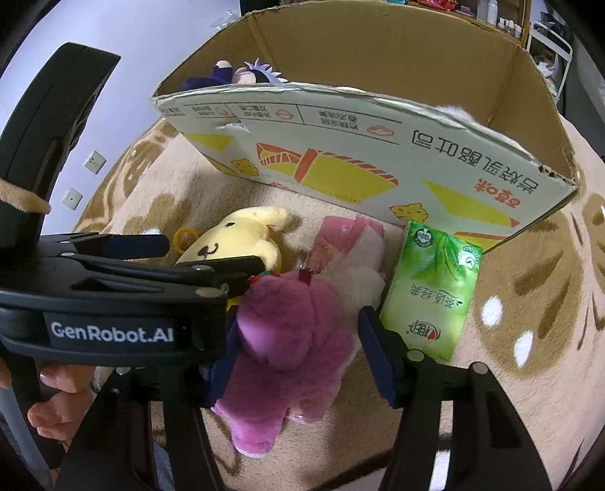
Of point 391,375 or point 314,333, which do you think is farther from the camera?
point 314,333

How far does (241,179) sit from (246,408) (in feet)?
0.59

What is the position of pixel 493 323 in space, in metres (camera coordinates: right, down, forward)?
(0.137, 0.052, 0.119)

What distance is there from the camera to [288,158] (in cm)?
13.1

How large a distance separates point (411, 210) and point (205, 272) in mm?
113

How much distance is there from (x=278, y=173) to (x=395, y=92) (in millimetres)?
150

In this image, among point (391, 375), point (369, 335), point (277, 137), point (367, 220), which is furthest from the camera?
point (367, 220)

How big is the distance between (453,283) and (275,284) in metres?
0.10

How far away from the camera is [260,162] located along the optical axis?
0.499 feet

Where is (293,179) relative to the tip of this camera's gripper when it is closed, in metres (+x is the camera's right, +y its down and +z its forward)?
(-0.007, -0.086, 0.029)

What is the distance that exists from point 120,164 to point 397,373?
1.552 feet

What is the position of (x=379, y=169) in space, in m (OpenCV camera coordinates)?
(0.037, -0.039, 0.103)

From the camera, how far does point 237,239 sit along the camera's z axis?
5.13 inches

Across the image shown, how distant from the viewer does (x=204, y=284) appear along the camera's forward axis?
7.3cm

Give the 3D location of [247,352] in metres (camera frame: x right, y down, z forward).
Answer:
(-0.024, 0.045, 0.094)

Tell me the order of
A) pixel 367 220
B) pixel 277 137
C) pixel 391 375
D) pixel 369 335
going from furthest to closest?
1. pixel 367 220
2. pixel 277 137
3. pixel 369 335
4. pixel 391 375

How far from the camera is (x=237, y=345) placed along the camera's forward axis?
0.297 ft

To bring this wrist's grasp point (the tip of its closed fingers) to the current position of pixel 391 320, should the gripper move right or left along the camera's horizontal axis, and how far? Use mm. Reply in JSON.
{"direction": "right", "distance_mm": 46}

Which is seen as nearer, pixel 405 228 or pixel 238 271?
pixel 238 271

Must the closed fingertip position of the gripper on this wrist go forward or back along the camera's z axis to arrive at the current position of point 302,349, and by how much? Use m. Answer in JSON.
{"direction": "back", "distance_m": 0.039}

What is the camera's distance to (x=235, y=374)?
3.70 inches

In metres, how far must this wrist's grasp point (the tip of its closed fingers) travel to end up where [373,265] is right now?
0.05

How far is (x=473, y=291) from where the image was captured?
110 mm

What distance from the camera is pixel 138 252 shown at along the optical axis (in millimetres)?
141

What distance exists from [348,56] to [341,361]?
9.48 inches

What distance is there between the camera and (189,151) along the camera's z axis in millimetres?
235

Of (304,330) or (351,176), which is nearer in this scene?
(304,330)
